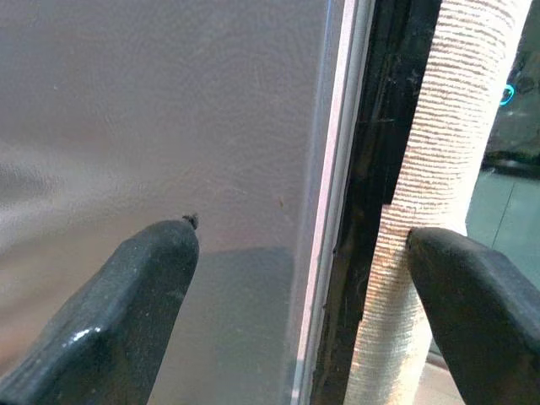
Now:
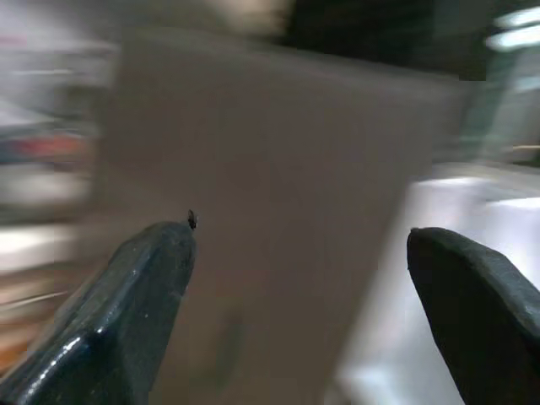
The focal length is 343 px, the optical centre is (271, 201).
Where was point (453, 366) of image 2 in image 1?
on the gripper
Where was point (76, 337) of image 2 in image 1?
on the gripper
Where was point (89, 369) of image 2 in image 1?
on the gripper
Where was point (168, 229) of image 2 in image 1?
on the gripper
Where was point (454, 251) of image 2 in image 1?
on the gripper
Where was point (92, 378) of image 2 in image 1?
on the gripper
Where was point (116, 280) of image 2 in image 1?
on the gripper
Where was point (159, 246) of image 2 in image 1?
on the gripper
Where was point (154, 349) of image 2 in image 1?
on the gripper
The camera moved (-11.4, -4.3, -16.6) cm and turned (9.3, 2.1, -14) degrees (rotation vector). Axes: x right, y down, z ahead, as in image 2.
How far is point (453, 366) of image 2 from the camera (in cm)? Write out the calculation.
In image 1: it moves with the camera, so can't triangulate
Depth by eye ~ 7.7 cm
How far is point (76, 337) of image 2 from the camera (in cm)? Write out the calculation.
In image 1: it moves with the camera, so can't triangulate
Depth by eye ~ 5.4 cm
